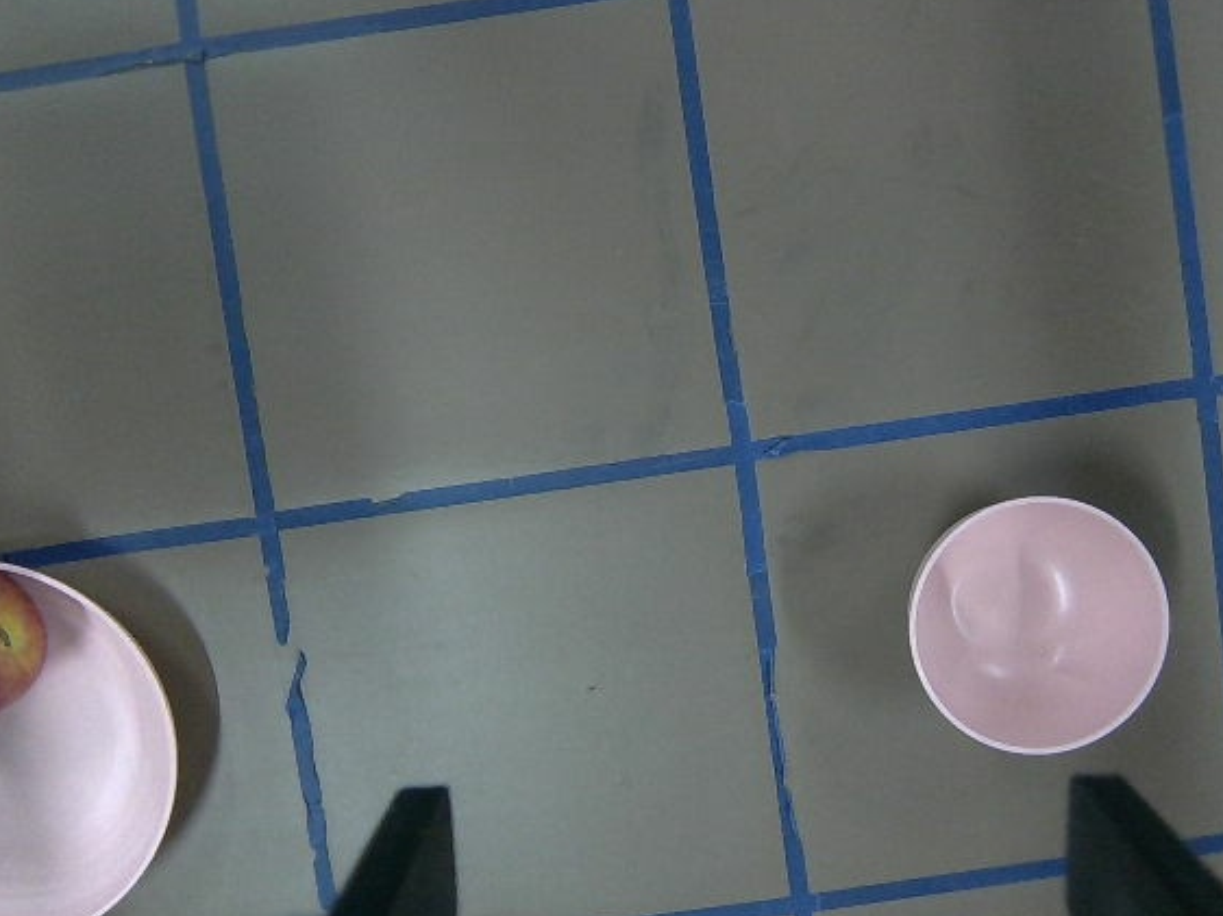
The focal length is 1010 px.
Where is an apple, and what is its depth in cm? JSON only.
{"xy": [9, 621], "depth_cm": 48.0}
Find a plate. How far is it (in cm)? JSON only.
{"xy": [77, 758], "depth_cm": 51.5}
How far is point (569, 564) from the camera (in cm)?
51.2
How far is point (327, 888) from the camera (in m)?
0.52
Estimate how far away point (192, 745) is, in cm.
51.8
